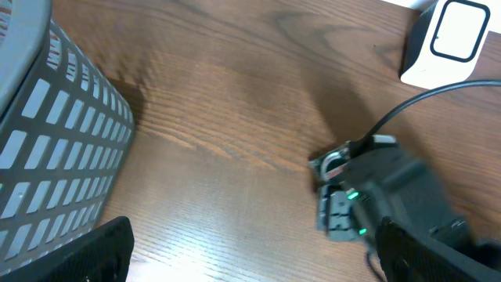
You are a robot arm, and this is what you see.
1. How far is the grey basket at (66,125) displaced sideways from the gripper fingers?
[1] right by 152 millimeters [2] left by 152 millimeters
[2] left by 152 millimeters
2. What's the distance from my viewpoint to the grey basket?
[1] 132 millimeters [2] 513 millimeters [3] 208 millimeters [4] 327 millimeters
[3] 208 millimeters
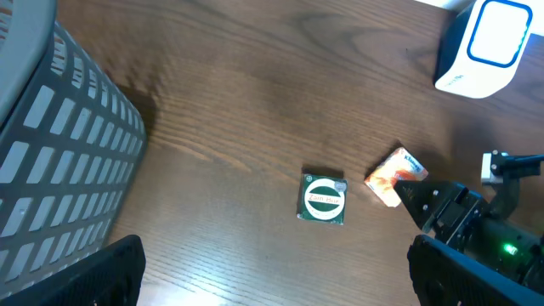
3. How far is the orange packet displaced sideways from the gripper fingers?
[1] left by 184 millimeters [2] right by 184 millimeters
[2] right by 184 millimeters
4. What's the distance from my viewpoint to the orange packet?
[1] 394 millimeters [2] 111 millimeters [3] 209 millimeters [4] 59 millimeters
[1] 394 millimeters
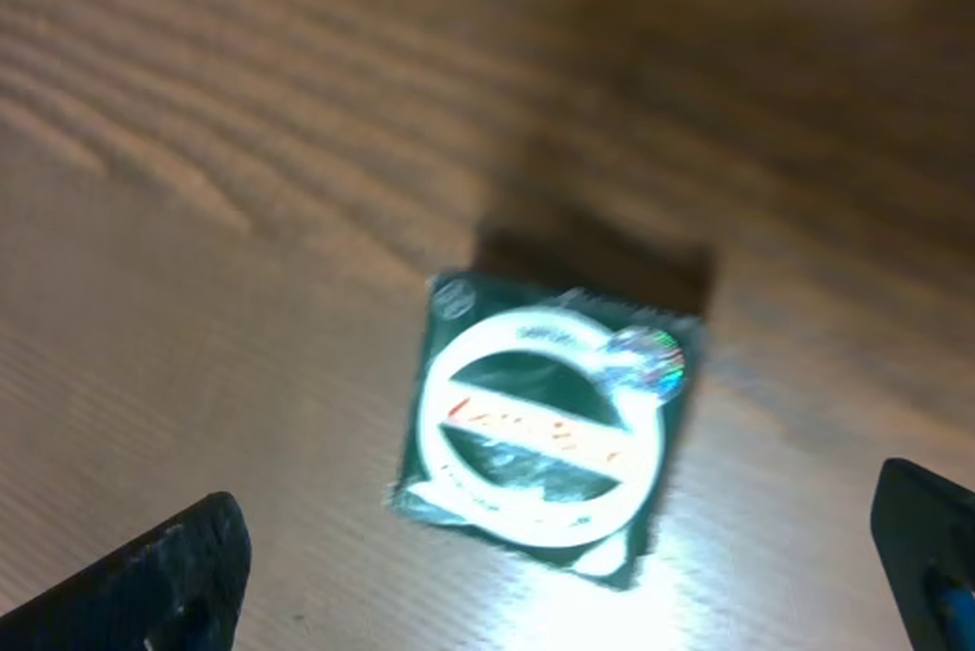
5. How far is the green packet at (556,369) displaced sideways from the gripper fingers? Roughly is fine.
right by 3 millimeters
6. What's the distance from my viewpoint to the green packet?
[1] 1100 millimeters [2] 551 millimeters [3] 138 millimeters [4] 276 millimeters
[3] 138 millimeters
